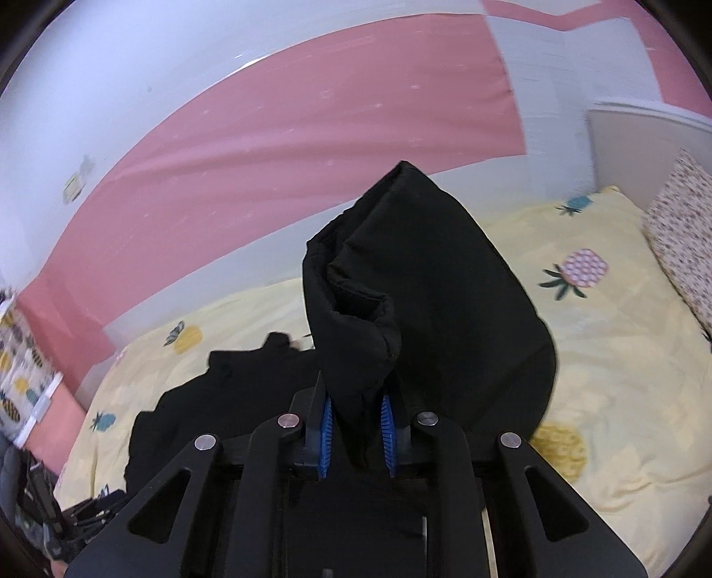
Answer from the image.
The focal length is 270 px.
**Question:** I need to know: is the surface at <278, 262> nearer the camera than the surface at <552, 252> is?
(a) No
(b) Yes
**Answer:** (a)

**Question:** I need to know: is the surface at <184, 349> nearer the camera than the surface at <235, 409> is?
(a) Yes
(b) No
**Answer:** (b)

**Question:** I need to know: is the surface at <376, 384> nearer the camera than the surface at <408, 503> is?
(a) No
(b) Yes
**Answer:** (b)

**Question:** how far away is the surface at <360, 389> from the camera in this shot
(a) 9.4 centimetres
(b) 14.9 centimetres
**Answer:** (a)

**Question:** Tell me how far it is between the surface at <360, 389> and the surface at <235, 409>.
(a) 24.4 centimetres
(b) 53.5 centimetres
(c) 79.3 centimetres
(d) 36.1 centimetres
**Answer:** (d)

